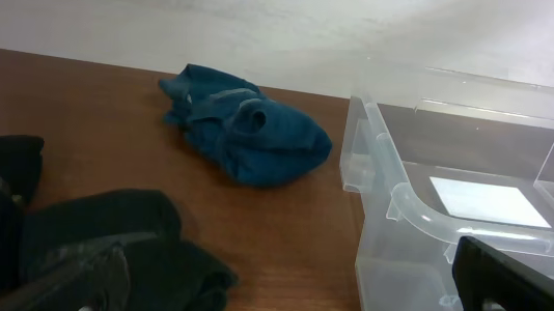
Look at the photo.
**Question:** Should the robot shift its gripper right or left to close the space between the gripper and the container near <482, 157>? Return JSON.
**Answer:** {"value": "right"}

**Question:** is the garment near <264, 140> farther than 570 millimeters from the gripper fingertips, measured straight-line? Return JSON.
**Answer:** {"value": false}

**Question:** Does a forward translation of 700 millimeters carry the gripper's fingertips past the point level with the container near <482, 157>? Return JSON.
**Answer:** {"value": true}

